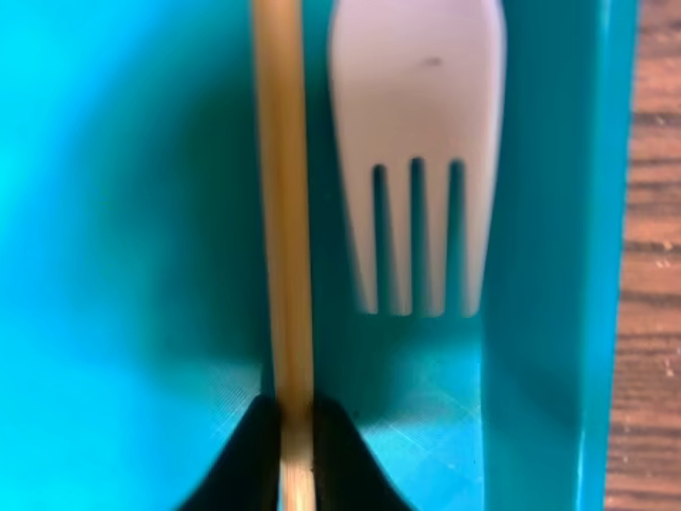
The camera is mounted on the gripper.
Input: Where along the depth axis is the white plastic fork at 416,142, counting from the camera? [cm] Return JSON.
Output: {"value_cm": 7.7}
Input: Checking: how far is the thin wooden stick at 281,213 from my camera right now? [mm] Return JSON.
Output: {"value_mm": 81}
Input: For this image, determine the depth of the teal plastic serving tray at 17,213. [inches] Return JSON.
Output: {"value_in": 3.3}
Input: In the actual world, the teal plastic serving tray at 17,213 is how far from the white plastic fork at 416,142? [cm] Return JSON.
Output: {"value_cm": 7.6}
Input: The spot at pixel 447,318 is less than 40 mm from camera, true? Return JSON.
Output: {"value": false}
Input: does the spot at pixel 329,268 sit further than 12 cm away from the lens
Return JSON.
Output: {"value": false}
